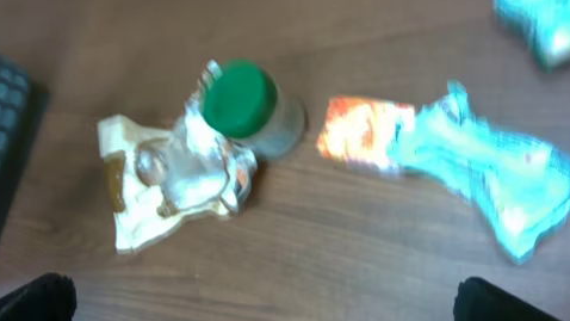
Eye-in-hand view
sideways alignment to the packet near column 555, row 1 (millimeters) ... right by 197
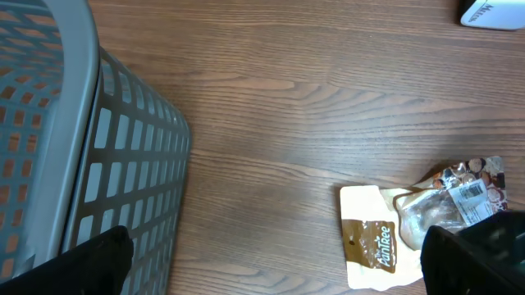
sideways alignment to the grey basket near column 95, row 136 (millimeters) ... left by 105
